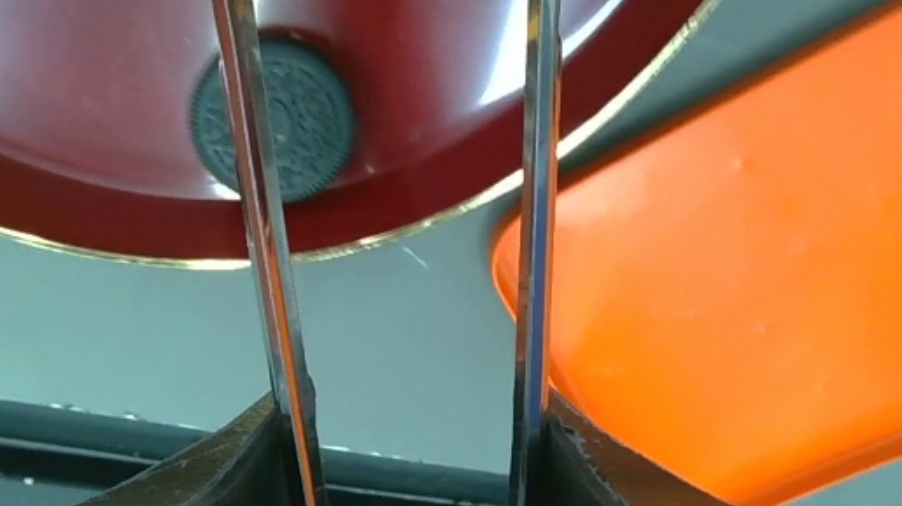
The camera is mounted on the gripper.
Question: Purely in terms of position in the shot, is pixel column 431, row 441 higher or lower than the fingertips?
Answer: lower

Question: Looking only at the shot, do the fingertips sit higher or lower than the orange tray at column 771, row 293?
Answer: lower

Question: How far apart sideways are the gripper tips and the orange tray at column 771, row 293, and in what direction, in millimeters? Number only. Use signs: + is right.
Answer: 126

